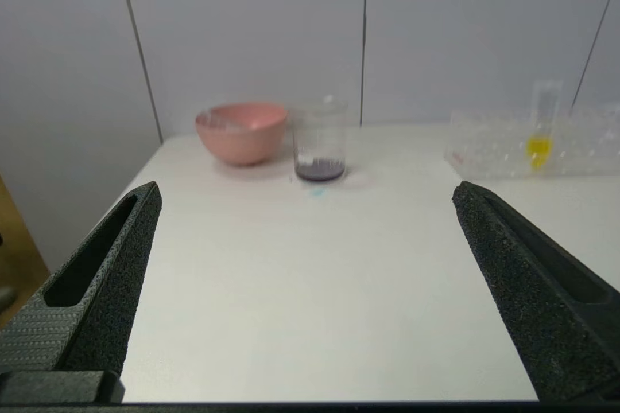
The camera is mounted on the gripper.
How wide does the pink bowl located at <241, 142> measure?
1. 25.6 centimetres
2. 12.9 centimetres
2. 12.9 centimetres
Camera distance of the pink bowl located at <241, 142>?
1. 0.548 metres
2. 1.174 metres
1. 0.548 metres
